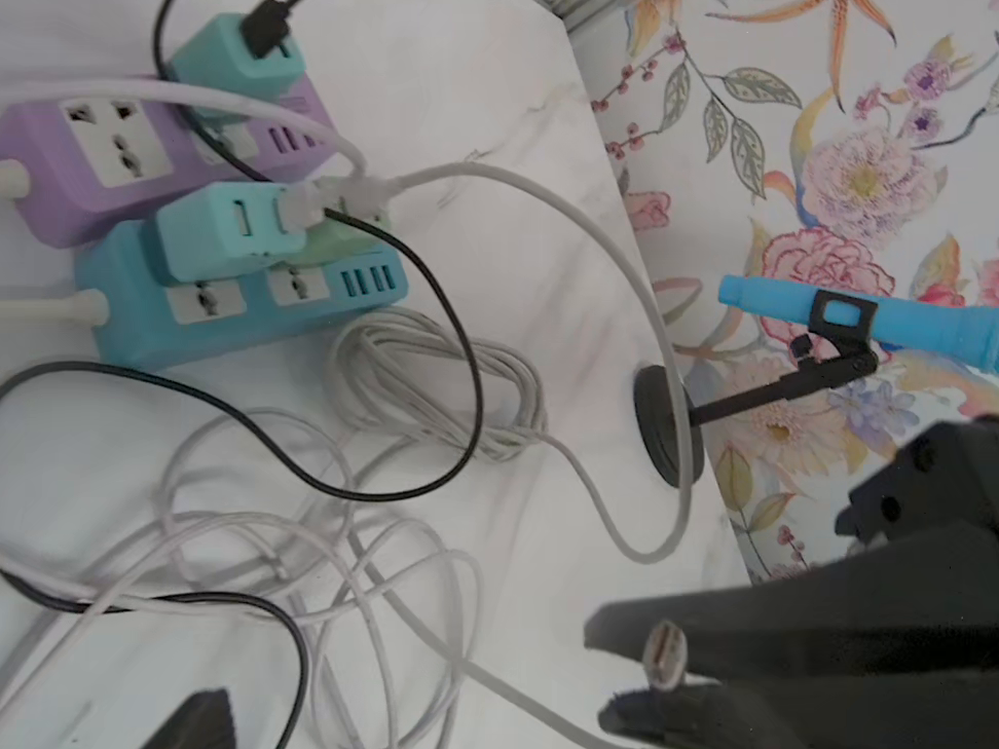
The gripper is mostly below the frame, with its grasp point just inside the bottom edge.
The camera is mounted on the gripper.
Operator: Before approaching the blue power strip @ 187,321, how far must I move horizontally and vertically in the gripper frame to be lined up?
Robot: 4.4 in left, 1.0 in down
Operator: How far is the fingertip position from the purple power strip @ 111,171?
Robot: ~9.5 in
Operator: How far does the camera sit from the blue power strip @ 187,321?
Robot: ~10.5 in
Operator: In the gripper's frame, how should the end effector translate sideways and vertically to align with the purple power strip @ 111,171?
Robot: 5.4 in left, 1.0 in up
